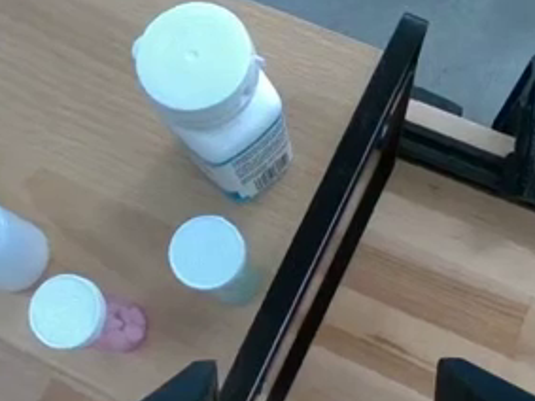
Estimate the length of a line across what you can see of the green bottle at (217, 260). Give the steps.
Real span ≈ 2.5 cm
Edge pixels: (203, 289), (235, 225)
Apparent span = √((235 − 203)² + (289 − 225)²) = 72 px
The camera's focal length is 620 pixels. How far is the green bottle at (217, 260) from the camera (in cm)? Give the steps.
Distance from the camera = focal length × real span ÷ apparent span = 620 × 2.5 ÷ 72 = 21.5 cm
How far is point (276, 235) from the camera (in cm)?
27.5
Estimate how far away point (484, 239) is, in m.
0.420
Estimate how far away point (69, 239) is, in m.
0.284
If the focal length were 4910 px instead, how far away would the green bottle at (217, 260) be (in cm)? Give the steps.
Distance from the camera = focal length × real span ÷ apparent span = 4910 × 2.5 ÷ 72 = 170.5 cm
